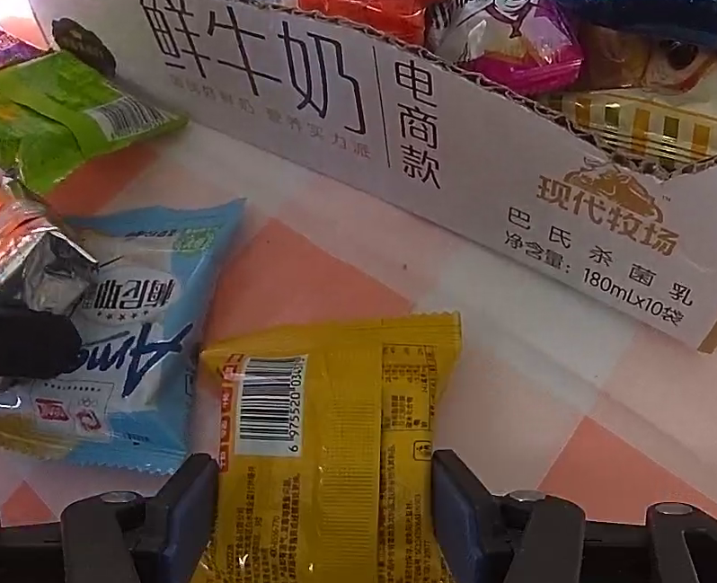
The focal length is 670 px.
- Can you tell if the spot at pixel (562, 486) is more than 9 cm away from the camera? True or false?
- true
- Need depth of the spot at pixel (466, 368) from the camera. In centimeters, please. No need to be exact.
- 18 cm
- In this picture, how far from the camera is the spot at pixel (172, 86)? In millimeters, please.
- 226 mm
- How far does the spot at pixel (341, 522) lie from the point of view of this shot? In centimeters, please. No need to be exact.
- 13 cm
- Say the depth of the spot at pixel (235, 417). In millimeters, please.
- 141 mm
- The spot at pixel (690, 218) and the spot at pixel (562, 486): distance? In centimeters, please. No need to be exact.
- 8 cm
